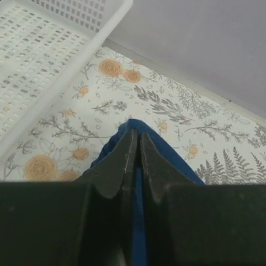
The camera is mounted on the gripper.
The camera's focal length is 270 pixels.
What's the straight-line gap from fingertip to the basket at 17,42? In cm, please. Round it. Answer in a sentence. The basket at 17,42 is located 38 cm from the end effector's fingertips.
